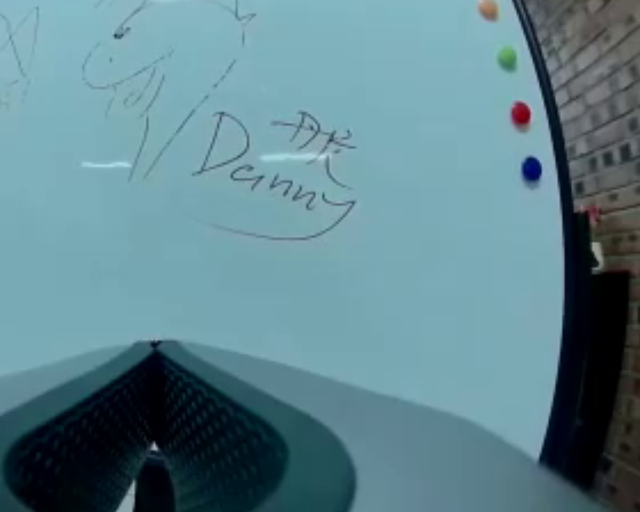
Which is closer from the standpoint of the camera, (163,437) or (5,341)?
(163,437)

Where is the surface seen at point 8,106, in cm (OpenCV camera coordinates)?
(-48.0, -22.9, 35.8)

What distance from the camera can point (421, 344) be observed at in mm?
420

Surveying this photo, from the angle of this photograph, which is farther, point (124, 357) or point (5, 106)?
point (5, 106)

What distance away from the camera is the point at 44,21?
36.0cm

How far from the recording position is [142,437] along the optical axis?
0.332 feet

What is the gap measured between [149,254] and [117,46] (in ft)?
1.030

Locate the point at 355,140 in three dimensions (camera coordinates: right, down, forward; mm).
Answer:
(46, -130, 408)

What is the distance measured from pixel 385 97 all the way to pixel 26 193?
1.676 feet

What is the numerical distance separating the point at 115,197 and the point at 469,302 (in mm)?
443

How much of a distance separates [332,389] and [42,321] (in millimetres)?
466

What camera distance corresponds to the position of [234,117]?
0.394 m

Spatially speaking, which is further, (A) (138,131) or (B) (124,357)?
(A) (138,131)

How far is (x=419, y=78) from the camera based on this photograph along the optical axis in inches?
16.33

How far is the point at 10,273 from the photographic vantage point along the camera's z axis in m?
0.367

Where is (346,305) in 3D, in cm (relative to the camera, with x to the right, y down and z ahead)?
(2.9, 5.4, 41.0)

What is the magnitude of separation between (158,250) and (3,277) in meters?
0.262

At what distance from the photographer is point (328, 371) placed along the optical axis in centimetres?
41.1

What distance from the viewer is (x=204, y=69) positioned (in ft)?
1.276

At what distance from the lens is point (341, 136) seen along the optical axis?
0.406m

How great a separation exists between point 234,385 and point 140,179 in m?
0.376
